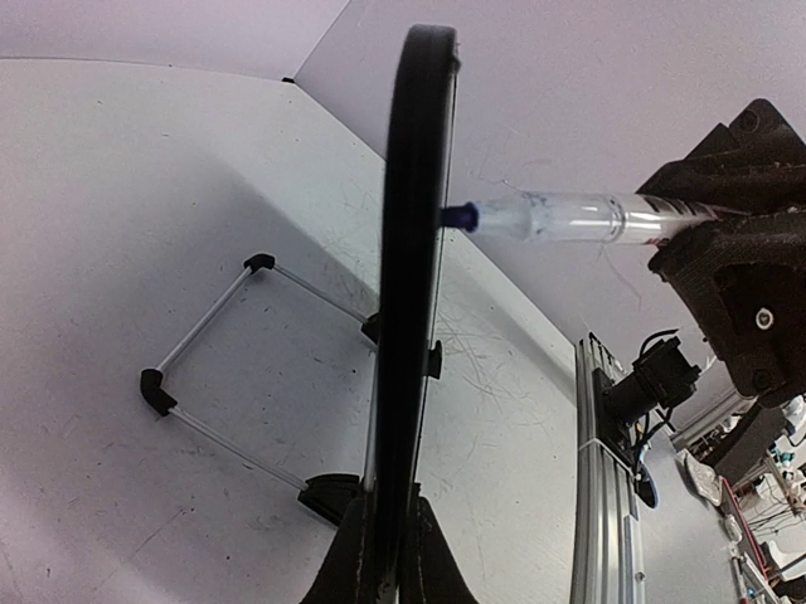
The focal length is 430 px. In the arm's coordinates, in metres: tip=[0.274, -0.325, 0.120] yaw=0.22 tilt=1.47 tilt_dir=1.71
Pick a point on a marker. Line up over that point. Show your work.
Marker: pixel (597, 219)
Going straight down, the gripper lands at: (230, 597)
Error right in the image: about -0.012 m, after correcting for the viewing angle (in raw pixels, the point is right of the landing spot)
Error up in the image: about 0.014 m
Image right, in the arm's axes = (cos(yaw), sin(yaw)) = (cos(0.22), sin(0.22)) = (0.976, 0.218)
Image up, in the arm's axes = (-sin(yaw), cos(yaw)) = (-0.218, 0.976)
Move = error right * image right + error up * image up = -0.012 * (0.976, 0.218) + 0.014 * (-0.218, 0.976) = (-0.015, 0.011) m
New position = tip + move = (0.274, -0.325) + (-0.015, 0.011) = (0.259, -0.314) m
Length of the move = sqrt((-0.015)^2 + 0.011^2) = 0.019 m
Lined up before the move (within 0.02 m)? 0.019 < 0.02, so yes
